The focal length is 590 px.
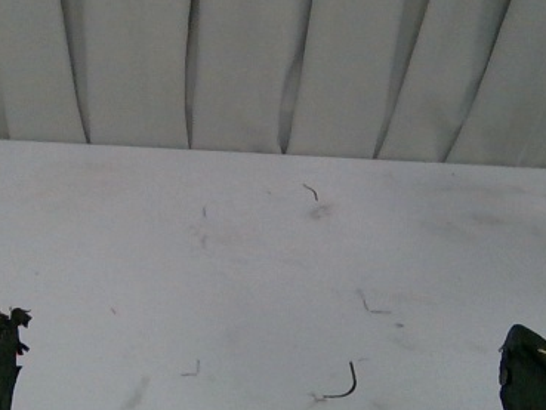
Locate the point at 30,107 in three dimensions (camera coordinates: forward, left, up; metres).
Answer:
(0.650, 0.279, 0.113)

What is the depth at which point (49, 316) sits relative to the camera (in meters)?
0.45

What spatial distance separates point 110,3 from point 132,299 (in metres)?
0.31

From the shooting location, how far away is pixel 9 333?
0.09 meters

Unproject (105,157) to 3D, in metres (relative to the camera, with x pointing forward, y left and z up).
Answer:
(0.677, 0.197, 0.056)

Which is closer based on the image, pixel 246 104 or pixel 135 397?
pixel 135 397

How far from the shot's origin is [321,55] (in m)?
0.64

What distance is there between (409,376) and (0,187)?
1.456ft

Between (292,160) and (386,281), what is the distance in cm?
22.6

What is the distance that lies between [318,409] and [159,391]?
11.0 centimetres

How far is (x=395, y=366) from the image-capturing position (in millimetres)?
456

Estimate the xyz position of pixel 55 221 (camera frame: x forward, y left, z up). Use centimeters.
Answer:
(56.3, 21.5, -1.6)

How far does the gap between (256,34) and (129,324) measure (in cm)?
33.4

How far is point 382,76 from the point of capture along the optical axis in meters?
0.66

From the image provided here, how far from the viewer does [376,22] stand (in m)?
0.62

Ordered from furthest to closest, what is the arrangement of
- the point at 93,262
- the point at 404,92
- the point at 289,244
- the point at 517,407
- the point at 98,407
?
the point at 404,92 > the point at 289,244 > the point at 93,262 > the point at 98,407 > the point at 517,407

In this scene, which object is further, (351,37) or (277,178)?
(277,178)

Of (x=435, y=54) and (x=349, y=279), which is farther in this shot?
(x=435, y=54)

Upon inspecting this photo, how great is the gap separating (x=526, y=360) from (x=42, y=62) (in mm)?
617

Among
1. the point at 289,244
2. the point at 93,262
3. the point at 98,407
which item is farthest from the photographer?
the point at 289,244

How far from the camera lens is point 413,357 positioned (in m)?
0.47

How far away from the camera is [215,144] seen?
712mm

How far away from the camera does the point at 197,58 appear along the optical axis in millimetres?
641
